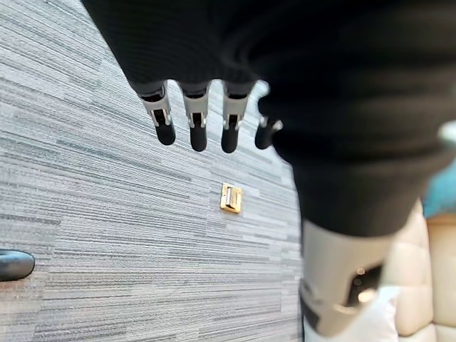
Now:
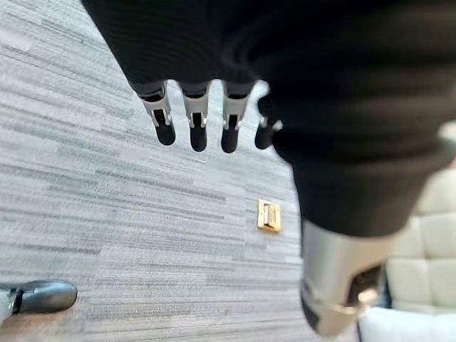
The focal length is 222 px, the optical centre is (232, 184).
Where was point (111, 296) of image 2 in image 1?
[72, 266]
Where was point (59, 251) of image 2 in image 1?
[16, 220]
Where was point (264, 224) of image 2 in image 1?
[226, 205]
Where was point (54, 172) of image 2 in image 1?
[11, 138]
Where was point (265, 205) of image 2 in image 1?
[228, 188]
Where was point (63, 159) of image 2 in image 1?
[21, 125]
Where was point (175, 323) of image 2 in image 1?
[136, 292]
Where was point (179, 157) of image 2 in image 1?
[147, 135]
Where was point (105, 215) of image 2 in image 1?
[66, 187]
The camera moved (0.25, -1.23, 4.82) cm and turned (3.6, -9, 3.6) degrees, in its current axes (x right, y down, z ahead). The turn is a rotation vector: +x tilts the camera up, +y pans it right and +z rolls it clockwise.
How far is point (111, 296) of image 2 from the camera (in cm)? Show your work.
Match in image 1: (72, 266)
Lens distortion: small
With the camera's turn undone = (72, 266) rotated by (-3.6, 9, -3.6) degrees = (122, 282)
Shift in y = 282 - 296 = -14 px
Pixels from centre = 282 - 184 = 98 px
Depth = (focal length · move down - pixels from centre · move ahead) / shift = (222 · (-1.23) - 98 · 4.82) / (-14) = (-273.06 - 472.36) / (-14) = -745.42 / (-14) = 53.2 cm
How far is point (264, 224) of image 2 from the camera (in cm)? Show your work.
Match in image 1: (226, 205)
Lens distortion: small
With the camera's turn undone = (226, 205) rotated by (-3.6, 9, -3.6) degrees = (263, 219)
Shift in y = 219 - 224 = -5 px, too small to triangulate
Depth ≈ 82.4 cm
